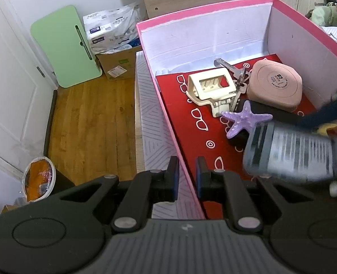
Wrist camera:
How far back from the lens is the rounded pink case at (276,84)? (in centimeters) About 24.2 cm from the camera.
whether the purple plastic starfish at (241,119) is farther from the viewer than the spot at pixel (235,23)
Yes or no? No.
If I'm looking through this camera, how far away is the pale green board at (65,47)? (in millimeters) Around 1210 mm.
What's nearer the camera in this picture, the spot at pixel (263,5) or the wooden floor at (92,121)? The spot at pixel (263,5), by the look of it.
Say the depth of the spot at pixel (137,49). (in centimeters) That's 118.8 cm.
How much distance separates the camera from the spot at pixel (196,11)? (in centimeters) The camera is 24.1 cm from the spot at pixel (196,11).
